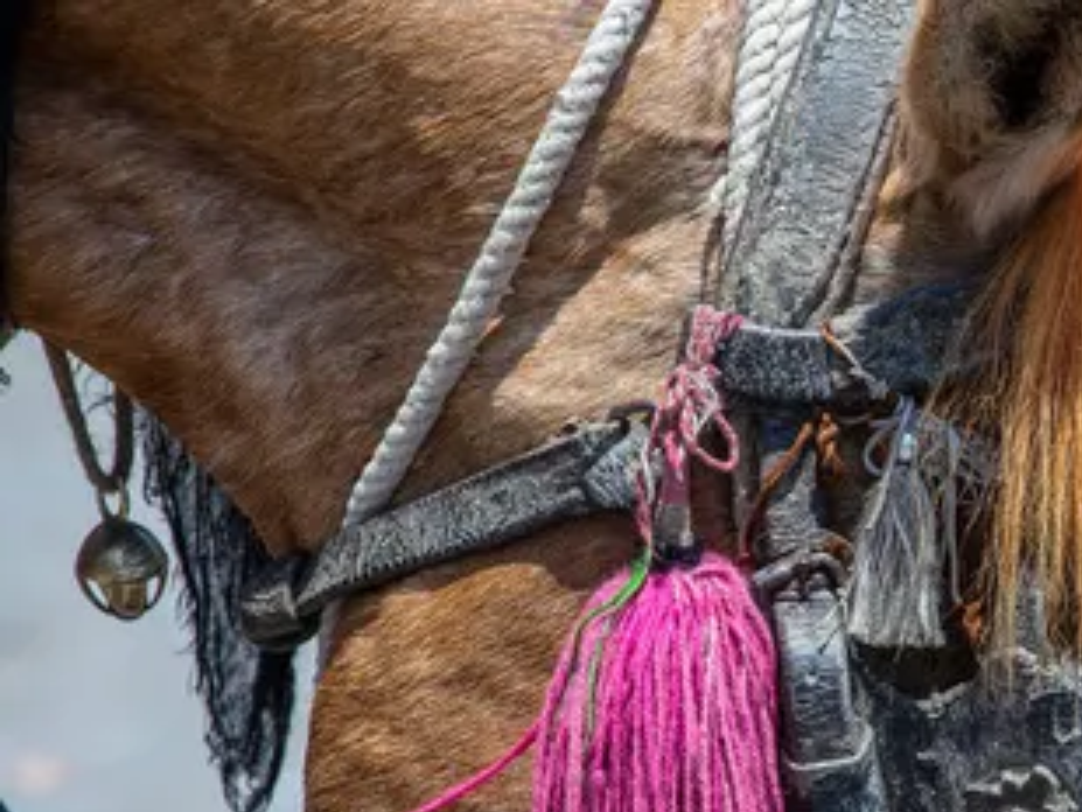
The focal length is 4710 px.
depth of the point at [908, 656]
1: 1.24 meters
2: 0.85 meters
1

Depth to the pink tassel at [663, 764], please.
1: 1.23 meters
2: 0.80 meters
1

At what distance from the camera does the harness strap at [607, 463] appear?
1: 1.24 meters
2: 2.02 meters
1

